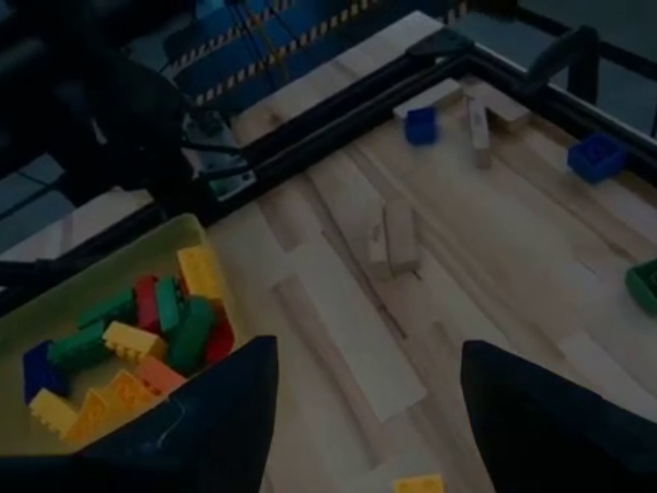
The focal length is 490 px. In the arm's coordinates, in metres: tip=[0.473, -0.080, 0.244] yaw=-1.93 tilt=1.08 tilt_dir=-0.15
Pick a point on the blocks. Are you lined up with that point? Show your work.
Blocks: at (400, 239)
Where the gripper would land, going straight down: below the picture
Offset right in the picture ≈ -0.032 m
Offset up in the picture ≈ 0.248 m
Picture right, in the arm's axes = (cos(yaw), sin(yaw)) = (cos(-1.93), sin(-1.93)) = (-0.352, -0.936)
Picture up, in the arm's axes = (-sin(yaw), cos(yaw)) = (0.936, -0.352)
Move = offset right * picture right + offset up * picture up = -0.032 * (-0.352, -0.936) + 0.248 * (0.936, -0.352) = (0.243, -0.057) m
Target = tip + move = (0.473, -0.080) + (0.243, -0.057) = (0.716, -0.137) m
Length of the move = sqrt(0.243^2 + (-0.057)^2) = 0.250 m
Lined up (within 0.02 m)? 0.250 >= 0.02, so no
